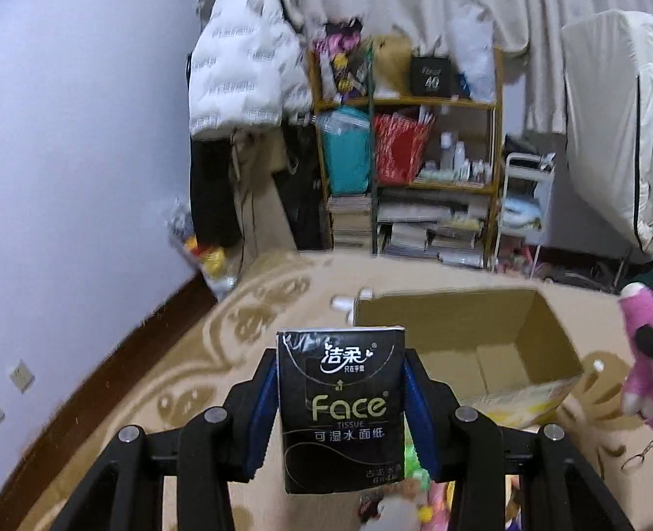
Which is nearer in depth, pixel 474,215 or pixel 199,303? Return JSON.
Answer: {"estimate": "pixel 474,215"}
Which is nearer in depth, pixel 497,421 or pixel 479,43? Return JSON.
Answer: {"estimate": "pixel 497,421"}
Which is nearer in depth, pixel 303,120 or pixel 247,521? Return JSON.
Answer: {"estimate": "pixel 247,521"}
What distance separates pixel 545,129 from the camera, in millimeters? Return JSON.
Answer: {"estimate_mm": 861}
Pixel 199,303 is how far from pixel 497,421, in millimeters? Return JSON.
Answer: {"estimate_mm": 1374}
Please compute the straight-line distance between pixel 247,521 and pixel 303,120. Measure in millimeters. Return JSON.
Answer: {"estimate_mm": 1112}
